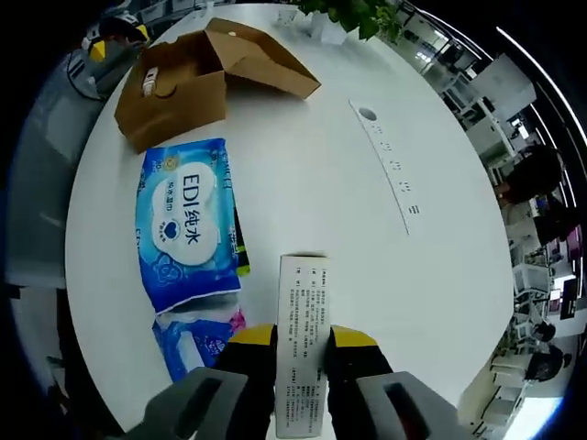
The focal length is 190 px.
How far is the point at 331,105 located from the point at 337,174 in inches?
6.39

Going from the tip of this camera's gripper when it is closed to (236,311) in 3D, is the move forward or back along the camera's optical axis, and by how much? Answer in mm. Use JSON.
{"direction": "forward", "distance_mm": 28}

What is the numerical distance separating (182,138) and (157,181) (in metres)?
0.099

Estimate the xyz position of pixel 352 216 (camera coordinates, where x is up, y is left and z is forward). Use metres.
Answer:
(0.024, -0.067, 0.251)

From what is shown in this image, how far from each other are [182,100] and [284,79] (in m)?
0.145

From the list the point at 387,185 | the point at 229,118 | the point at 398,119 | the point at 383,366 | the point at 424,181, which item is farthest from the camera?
the point at 398,119

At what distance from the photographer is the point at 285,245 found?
0.220 metres

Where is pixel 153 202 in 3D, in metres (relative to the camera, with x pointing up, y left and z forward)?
(0.035, 0.156, 0.158)

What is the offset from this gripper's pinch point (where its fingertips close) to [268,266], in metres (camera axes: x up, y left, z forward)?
(0.021, 0.049, 0.082)

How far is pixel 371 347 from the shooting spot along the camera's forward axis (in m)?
0.075

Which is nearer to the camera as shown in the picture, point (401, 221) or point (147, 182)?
point (147, 182)

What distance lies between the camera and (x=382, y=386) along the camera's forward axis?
47 mm

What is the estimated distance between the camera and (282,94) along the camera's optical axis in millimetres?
282

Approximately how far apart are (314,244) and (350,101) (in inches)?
12.39

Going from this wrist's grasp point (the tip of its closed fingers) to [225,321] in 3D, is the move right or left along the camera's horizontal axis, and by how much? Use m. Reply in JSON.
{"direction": "left", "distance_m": 0.077}

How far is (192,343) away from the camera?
120mm

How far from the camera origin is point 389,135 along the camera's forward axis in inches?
12.70

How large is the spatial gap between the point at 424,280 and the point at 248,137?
345mm

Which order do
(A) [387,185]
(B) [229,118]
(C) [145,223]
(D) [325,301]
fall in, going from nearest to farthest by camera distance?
1. (D) [325,301]
2. (C) [145,223]
3. (B) [229,118]
4. (A) [387,185]

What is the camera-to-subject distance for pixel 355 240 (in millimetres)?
244

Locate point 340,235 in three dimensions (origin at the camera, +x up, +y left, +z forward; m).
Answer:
(0.000, -0.048, 0.240)

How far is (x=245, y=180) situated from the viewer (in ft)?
0.743

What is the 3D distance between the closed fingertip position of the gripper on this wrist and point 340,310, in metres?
0.102

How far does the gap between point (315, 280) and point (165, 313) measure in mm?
149

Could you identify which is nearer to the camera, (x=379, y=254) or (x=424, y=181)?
(x=379, y=254)

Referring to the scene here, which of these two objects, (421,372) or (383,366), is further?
(421,372)

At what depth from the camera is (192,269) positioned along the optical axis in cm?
15.8
